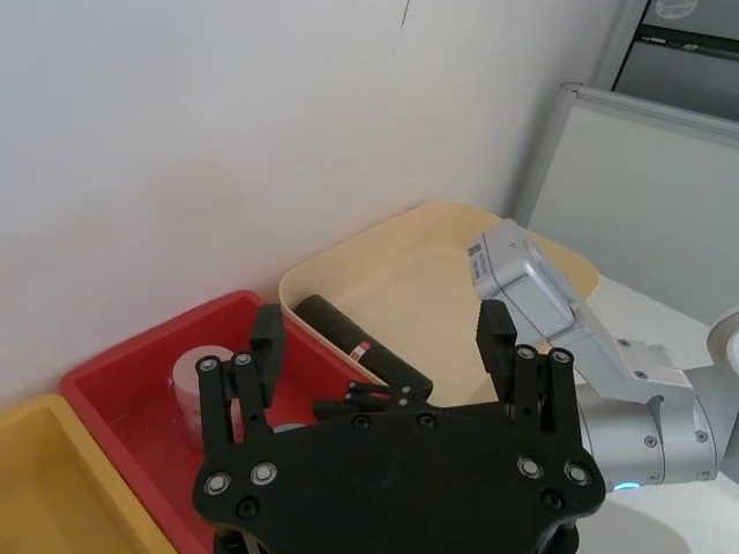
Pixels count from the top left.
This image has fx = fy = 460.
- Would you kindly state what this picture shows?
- The picture shows a black robotic gripper positioned before several colourful open containers, with a light-coloured robotic arm nearby.
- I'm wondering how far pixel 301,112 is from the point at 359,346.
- 23.6 cm
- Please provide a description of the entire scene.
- Three open bins, coloured yellow, red and cream, stand side by side against a pale wall. A dark cylindrical object lies in the cream bin, and a translucent, pinkish cylindrical item stands in the red one. A black two-fingered gripper occupies the foreground, while part of a silver and white robotic arm is visible on the right.
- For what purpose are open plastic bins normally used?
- They are normally used for storing, sorting or carrying items.
